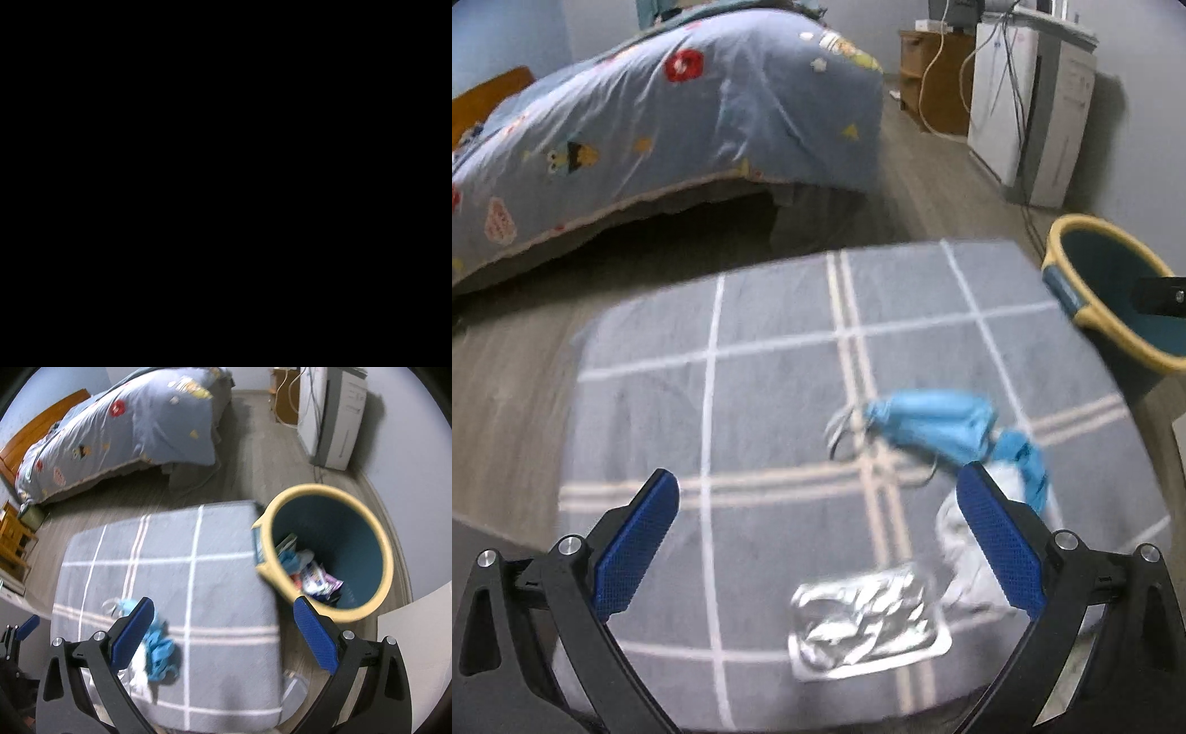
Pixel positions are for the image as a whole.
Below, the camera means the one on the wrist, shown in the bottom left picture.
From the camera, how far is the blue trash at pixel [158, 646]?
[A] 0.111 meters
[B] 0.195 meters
B

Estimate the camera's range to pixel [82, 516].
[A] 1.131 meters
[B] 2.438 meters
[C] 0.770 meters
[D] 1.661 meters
C

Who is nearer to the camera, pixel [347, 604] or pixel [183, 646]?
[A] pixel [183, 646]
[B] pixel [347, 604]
A

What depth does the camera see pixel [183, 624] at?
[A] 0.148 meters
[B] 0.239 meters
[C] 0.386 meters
B

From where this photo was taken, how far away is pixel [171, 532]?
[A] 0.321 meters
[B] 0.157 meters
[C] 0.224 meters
A

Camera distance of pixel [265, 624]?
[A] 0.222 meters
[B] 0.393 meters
A

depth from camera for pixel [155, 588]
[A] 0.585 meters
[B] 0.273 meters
B

